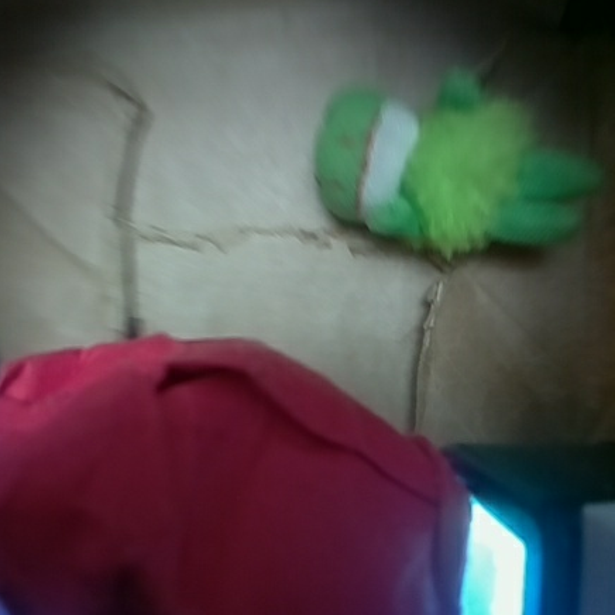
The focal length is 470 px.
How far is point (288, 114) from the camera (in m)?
0.152
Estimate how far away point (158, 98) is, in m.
0.154
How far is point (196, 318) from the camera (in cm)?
16.2
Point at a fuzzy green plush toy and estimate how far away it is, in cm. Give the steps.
Location: (457, 179)
Endpoints: (324, 119), (567, 203)
Size in the image = √((567 − 324)² + (203 − 119)²) = 257 px
Actual size ≈ 6.8 cm
Depth = focal length × actual size / size in the image = 470 × 6.8 / 257 = 12.4 cm
